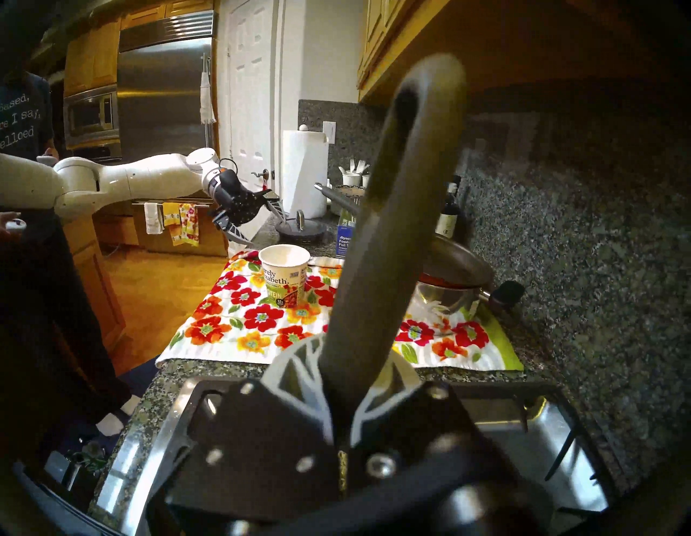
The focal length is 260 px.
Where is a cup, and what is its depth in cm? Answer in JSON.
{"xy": [284, 293], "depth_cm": 46.0}
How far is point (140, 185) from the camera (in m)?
0.521
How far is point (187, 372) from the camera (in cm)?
33.4
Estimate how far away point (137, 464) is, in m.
0.214
